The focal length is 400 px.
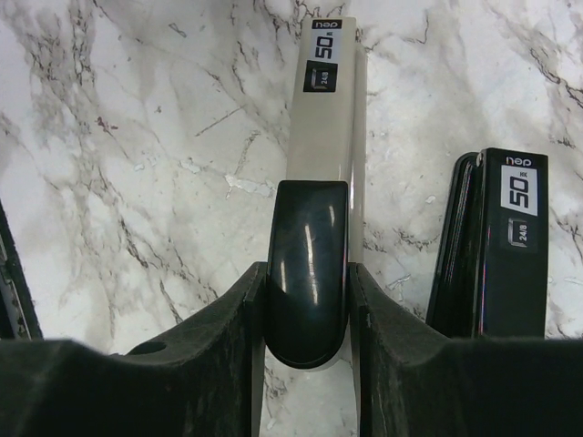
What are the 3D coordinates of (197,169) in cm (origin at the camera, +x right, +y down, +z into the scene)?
(-4.9, -2.6, 21.4)

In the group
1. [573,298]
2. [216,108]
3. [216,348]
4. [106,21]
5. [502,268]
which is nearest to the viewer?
[216,348]

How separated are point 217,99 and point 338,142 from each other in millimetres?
96

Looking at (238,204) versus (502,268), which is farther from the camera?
(238,204)

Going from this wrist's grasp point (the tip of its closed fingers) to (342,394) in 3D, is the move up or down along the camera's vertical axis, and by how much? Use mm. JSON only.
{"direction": "down", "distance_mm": 64}

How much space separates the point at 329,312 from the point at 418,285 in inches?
3.02

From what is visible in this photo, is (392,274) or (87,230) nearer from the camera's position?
(392,274)

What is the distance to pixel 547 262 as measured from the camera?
130 mm

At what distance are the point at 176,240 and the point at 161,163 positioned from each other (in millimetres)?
43

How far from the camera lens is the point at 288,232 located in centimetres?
13.4

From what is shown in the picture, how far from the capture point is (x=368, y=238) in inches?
7.48

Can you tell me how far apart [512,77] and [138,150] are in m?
0.196

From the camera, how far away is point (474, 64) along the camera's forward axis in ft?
0.610

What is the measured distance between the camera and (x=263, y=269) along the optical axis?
135mm

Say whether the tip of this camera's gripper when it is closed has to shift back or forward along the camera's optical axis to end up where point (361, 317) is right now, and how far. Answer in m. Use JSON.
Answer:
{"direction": "back", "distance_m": 0.056}

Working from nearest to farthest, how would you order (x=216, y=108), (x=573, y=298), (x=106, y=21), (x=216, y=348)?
(x=216, y=348) → (x=573, y=298) → (x=216, y=108) → (x=106, y=21)

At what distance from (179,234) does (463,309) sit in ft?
0.472

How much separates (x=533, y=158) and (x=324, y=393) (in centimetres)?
13.9

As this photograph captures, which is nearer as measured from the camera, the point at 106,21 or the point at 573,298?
the point at 573,298

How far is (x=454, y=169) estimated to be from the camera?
0.183 meters

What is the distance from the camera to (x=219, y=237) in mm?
208

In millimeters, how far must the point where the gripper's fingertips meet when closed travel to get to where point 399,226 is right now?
61

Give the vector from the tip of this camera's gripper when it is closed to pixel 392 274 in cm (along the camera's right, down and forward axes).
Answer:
(4.0, 0.7, 3.7)

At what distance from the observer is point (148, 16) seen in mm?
230

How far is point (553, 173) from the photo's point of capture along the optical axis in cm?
17.3

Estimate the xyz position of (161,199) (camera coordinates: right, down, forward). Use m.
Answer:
(-0.069, -0.010, 0.217)

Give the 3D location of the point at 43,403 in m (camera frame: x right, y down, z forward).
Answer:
(-0.020, 0.015, 0.033)
